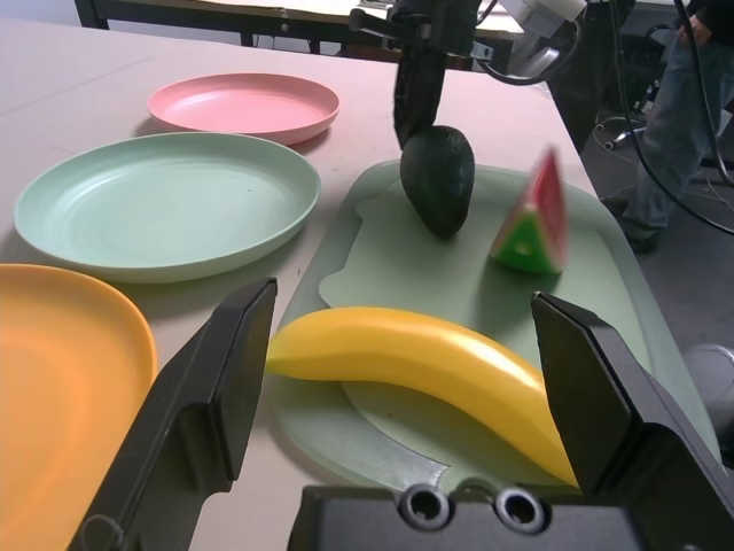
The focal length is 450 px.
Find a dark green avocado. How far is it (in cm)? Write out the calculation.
Position in the image: (437, 161)
Opposite edges: (437, 126), (437, 235)
Size in the image = 235 - 126 = 109 px
Actual size ≈ 7.8 cm
Depth = focal length * actual size / size in the image = 450 * 7.8 / 109 = 32.2 cm
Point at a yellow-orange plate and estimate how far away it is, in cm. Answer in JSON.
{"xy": [77, 347], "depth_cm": 21.3}
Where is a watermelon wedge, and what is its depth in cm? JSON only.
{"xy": [531, 241], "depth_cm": 27.1}
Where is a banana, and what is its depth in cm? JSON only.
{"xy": [429, 355], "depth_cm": 18.6}
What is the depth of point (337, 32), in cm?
118.5
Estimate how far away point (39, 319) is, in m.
0.23
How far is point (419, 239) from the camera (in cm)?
31.6
